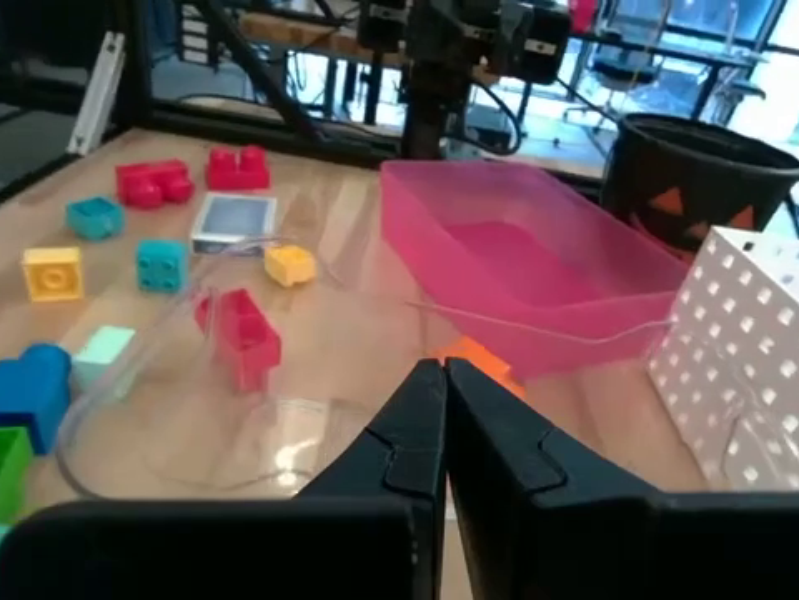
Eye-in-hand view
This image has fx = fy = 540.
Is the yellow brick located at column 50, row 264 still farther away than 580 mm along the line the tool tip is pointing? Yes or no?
No
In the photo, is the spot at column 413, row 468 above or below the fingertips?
In the photo, the spot at column 413, row 468 is below the fingertips.
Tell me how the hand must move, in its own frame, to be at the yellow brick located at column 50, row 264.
Go 24.6 cm to the left, 4.9 cm down and 24.9 cm forward.
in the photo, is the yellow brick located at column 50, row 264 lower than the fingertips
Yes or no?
No.
